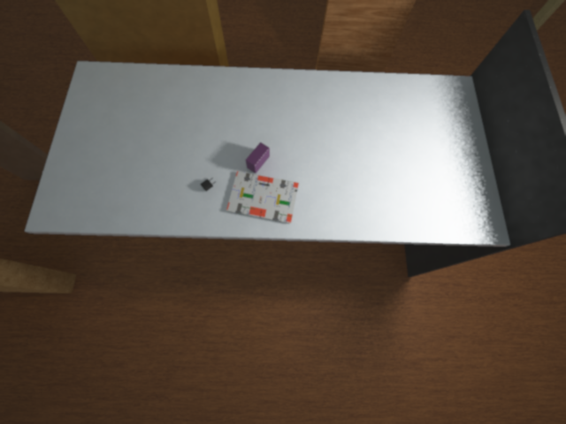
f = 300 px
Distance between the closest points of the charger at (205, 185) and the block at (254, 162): 13 cm
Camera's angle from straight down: 19 deg
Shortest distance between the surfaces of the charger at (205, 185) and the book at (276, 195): 7 cm
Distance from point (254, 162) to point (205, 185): 20 cm
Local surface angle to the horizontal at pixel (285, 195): 0 deg
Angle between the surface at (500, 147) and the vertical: 0 deg
